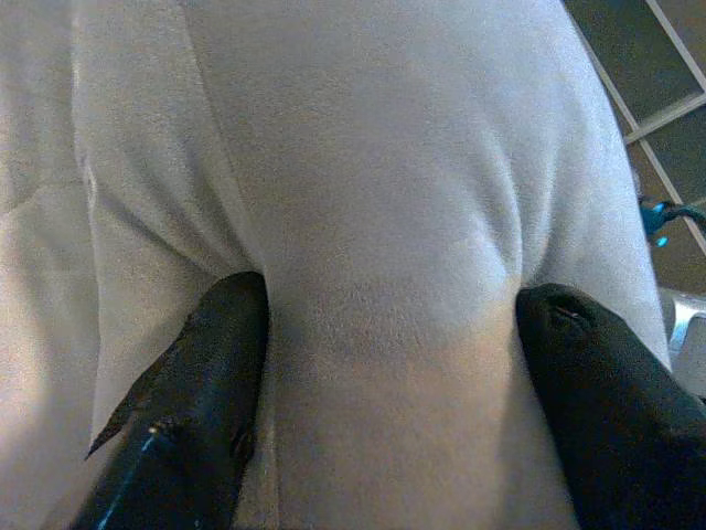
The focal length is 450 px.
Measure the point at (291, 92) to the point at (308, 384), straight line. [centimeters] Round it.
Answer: 5 cm
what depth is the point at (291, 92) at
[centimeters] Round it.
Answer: 8 cm
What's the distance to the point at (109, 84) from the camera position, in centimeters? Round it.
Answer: 9 cm
